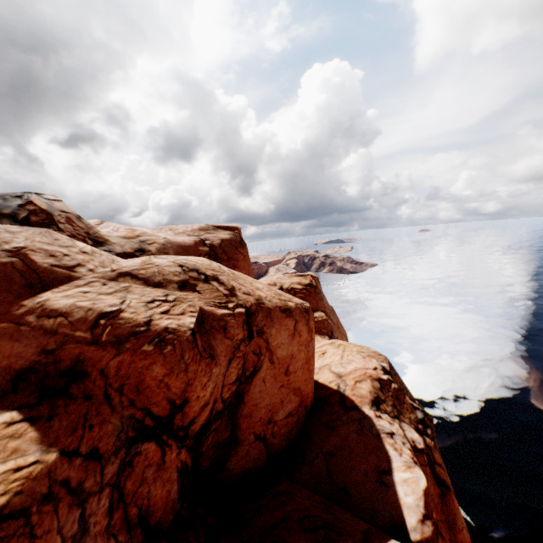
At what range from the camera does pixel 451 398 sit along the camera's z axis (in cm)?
4009

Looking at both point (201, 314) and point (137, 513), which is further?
point (201, 314)

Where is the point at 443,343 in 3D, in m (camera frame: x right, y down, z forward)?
(35.75, 14.92, 56.50)

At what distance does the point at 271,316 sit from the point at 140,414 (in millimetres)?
8918

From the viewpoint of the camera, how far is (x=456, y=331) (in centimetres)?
6119

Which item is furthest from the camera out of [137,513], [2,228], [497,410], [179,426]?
[497,410]

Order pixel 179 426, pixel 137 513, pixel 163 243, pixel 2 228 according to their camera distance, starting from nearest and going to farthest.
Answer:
1. pixel 137 513
2. pixel 179 426
3. pixel 2 228
4. pixel 163 243

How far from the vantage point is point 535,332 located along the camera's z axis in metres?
56.9

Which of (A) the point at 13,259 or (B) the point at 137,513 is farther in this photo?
(A) the point at 13,259

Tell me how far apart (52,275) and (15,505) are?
25.8 ft

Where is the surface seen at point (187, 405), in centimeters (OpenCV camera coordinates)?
(-324, 513, 1041)

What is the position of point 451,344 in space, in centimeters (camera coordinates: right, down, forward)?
(3681, 1499, 5544)

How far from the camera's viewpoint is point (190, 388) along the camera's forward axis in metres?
10.4

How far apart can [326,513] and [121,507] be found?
334 inches

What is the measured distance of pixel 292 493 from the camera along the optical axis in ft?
39.8

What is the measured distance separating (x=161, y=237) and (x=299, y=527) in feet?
58.4

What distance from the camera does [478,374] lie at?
4497 centimetres

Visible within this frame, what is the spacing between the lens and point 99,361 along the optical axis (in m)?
9.38

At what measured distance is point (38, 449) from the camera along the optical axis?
7.32 m

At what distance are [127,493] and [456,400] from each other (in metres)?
45.8

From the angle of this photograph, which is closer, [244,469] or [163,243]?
[244,469]

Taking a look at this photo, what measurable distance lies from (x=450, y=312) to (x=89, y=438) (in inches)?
3284

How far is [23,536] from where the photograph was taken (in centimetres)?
603
